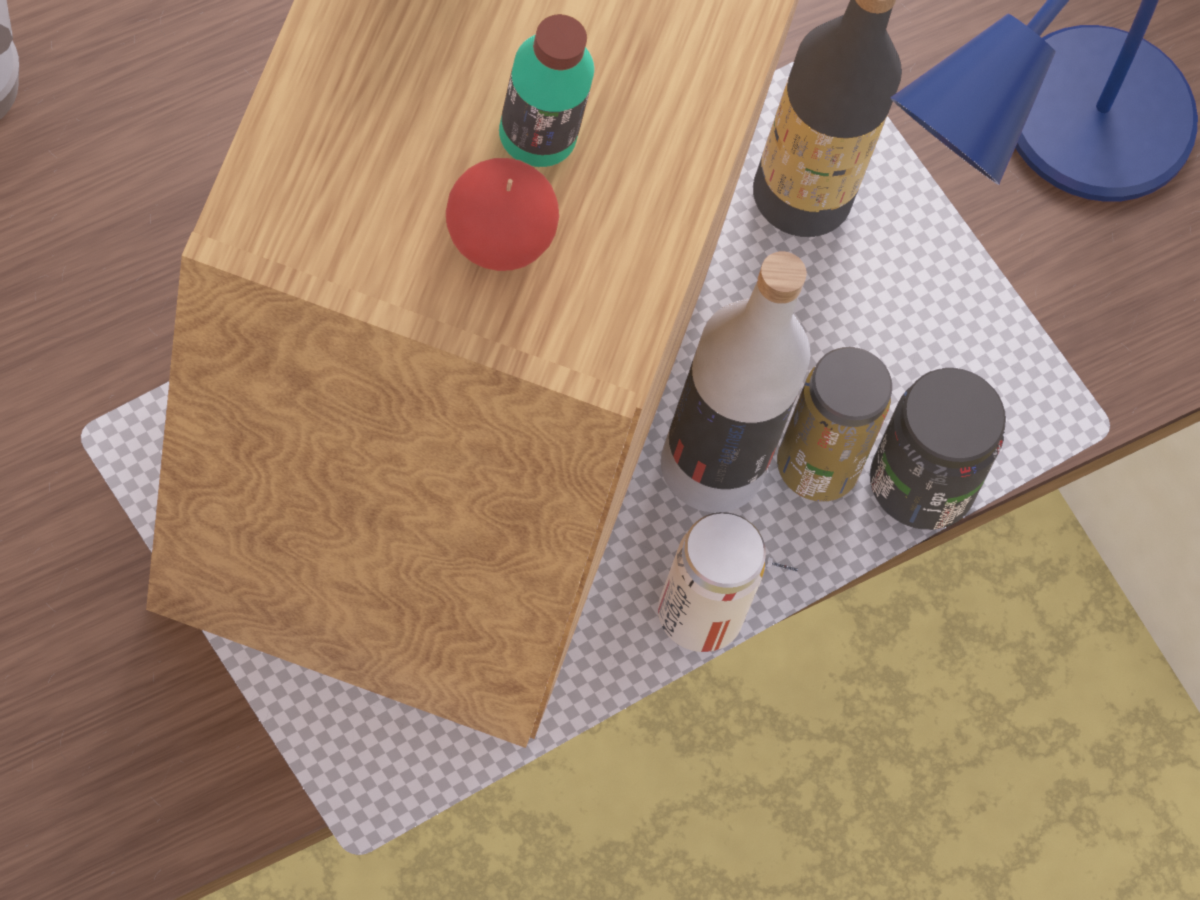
the jar @ (712, 582) distance from lens: 2.98 metres
the bottle @ (547, 93) distance from lens: 2.55 metres
point (170, 597) distance from lens: 3.01 metres
point (946, 479) distance from lens: 3.07 metres
